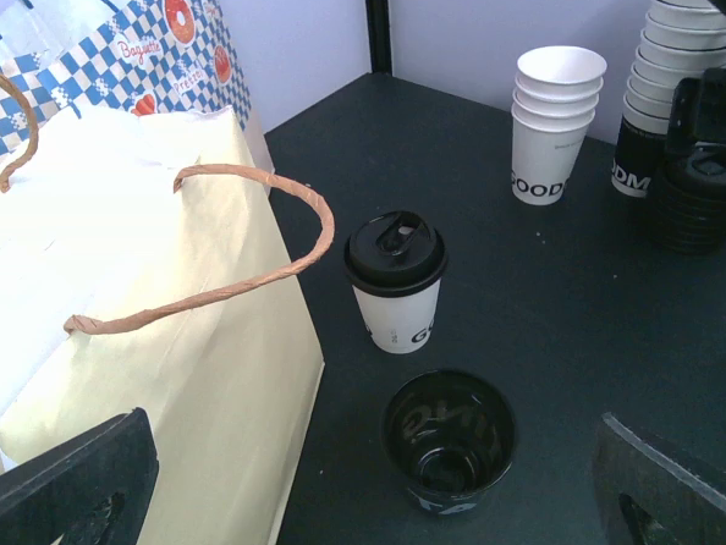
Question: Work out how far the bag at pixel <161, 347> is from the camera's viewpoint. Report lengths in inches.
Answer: 8 in

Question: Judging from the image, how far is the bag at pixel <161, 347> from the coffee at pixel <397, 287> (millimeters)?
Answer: 205 mm

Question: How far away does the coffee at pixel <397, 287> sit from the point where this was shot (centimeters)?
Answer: 37 cm

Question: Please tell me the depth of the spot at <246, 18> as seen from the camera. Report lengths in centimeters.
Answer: 67 cm

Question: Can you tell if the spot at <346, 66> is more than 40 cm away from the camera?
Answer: yes

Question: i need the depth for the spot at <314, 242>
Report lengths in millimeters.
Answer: 577 mm

